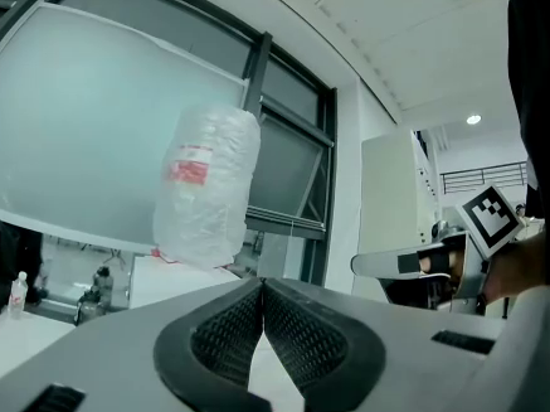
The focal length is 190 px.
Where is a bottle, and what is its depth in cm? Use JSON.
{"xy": [207, 188], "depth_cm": 47.2}
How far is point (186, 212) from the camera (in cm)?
44.6
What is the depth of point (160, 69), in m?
1.045
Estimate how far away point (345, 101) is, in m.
1.971
